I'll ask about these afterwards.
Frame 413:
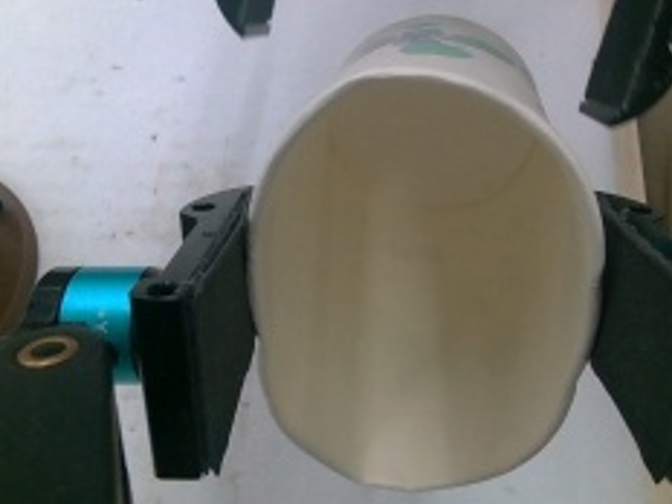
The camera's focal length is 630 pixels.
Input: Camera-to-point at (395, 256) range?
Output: 0.117 meters
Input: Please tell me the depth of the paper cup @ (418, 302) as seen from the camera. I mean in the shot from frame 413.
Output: 0.116 meters
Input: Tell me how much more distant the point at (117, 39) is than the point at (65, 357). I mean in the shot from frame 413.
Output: 0.231 meters
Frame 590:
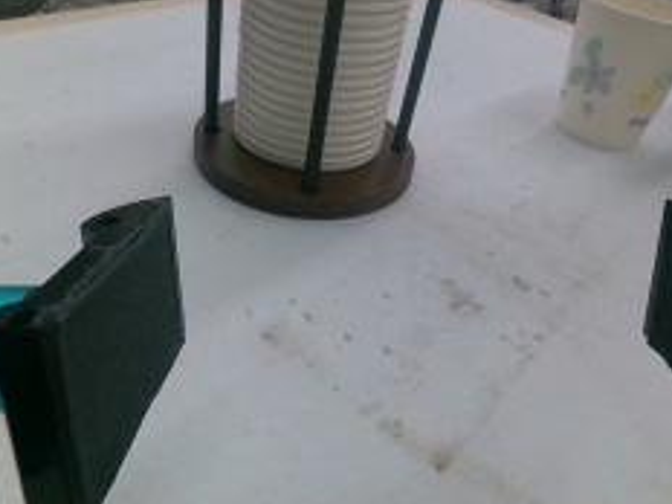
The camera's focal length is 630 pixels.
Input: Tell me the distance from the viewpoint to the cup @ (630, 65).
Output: 0.339 meters
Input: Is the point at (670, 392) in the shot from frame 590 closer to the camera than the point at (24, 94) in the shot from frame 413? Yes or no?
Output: yes
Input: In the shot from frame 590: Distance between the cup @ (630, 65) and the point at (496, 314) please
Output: 0.190 meters
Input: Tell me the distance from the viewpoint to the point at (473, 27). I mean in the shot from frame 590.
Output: 0.545 meters
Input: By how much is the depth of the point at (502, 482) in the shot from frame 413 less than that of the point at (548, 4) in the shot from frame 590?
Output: 3.105 meters
